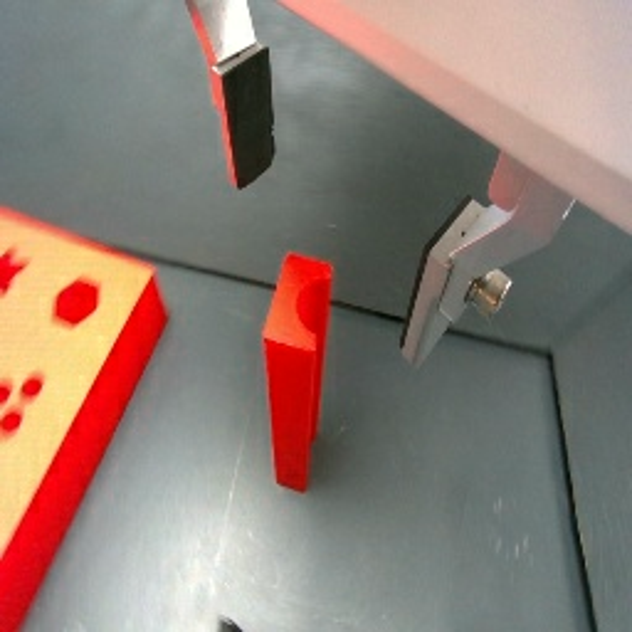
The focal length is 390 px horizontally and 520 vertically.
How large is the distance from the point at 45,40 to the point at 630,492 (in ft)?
1.78

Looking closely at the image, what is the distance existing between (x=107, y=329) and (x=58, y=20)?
23.0 cm

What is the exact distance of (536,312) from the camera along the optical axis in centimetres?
33.1

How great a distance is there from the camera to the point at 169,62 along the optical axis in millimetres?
338

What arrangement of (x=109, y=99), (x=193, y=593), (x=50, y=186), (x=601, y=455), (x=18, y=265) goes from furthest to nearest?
(x=50, y=186) > (x=109, y=99) > (x=18, y=265) > (x=601, y=455) > (x=193, y=593)

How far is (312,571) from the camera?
26.1 centimetres

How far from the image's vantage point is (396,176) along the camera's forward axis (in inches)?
12.91

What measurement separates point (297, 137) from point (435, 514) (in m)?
0.25

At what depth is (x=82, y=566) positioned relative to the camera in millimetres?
258

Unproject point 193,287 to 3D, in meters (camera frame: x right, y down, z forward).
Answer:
(-0.109, -0.020, 0.365)

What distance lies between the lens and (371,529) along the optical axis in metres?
0.28

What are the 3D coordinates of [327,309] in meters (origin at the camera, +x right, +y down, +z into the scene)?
(0.010, -0.002, 0.200)

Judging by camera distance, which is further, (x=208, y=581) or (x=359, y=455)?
(x=359, y=455)

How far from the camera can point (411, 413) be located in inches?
12.39

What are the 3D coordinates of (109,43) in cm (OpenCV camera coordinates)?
(-17.8, -18.4, 34.2)

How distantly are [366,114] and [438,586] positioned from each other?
0.28m

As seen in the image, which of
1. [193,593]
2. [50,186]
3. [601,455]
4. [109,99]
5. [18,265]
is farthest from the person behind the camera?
[50,186]

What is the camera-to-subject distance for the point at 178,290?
1.189 feet

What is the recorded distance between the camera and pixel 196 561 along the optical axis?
26.1 centimetres

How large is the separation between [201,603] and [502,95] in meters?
0.27

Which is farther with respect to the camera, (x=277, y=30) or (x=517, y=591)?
(x=277, y=30)

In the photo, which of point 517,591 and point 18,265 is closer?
point 517,591

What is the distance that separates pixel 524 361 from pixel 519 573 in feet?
0.45
